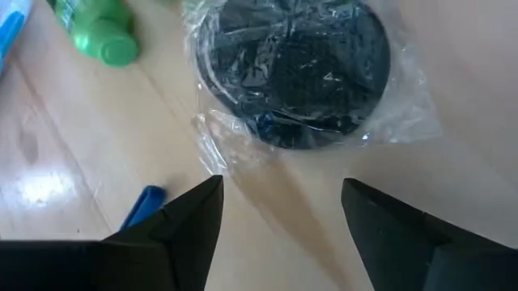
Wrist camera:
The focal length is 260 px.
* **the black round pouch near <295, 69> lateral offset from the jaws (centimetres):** 0.4 right
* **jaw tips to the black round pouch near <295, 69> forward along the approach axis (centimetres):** 1.4
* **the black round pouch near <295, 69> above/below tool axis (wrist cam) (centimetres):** 4.9 up
